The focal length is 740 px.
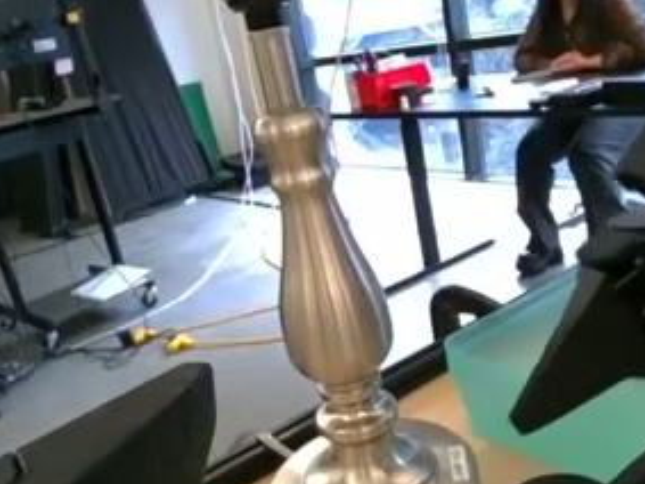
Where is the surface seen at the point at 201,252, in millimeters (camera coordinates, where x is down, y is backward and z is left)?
(62, -4289, 685)

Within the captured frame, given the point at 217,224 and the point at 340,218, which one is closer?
the point at 340,218

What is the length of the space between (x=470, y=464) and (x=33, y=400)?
8.919ft

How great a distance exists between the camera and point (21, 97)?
3363mm

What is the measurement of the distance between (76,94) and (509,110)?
2.061 metres

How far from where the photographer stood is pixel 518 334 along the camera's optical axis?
0.558m

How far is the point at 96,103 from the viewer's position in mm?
3254

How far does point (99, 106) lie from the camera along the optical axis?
3252 mm

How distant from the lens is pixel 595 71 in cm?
230.5

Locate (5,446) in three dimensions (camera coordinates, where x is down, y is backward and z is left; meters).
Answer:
(0.692, -2.532, 1.068)

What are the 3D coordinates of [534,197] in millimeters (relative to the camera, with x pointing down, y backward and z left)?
(-159, -2616, -764)

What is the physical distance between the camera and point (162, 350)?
3039mm

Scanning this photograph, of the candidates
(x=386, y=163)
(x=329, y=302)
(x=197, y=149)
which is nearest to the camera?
(x=329, y=302)

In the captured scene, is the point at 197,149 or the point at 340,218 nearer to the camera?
the point at 340,218

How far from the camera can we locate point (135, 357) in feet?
9.987

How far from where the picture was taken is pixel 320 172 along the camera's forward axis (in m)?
0.370

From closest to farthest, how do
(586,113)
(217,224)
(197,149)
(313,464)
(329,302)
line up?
(329,302), (313,464), (586,113), (217,224), (197,149)

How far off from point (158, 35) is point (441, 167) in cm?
220.0

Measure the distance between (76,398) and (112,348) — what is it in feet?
1.388

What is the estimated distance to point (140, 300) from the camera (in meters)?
3.568

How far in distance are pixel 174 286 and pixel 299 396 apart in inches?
59.68

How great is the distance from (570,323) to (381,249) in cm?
325.3

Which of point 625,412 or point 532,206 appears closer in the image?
point 625,412
